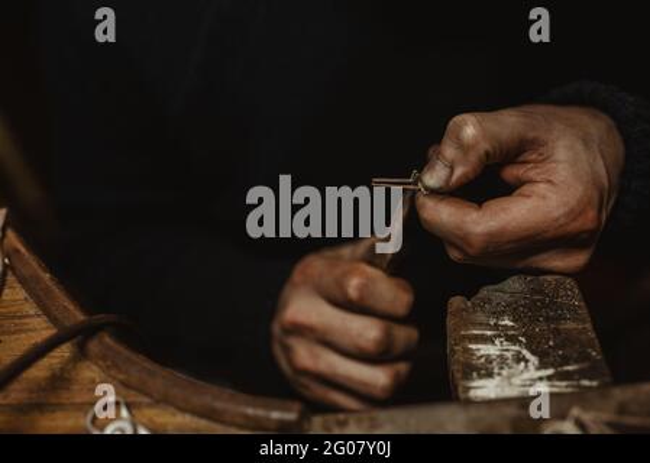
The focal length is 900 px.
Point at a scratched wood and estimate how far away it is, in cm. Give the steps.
Position in the image: (523, 340)
Edges: (448, 345), (595, 337)
Apparent size = sqrt((595 - 448)^2 + (345 - 337)^2) = 147 px
Physical size ≈ 7.5 cm
Depth = focal length * physical size / apparent size = 900 * 7.5 / 147 = 45.9 cm
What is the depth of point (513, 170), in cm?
53.6
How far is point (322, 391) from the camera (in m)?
0.57
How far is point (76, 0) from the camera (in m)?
0.67
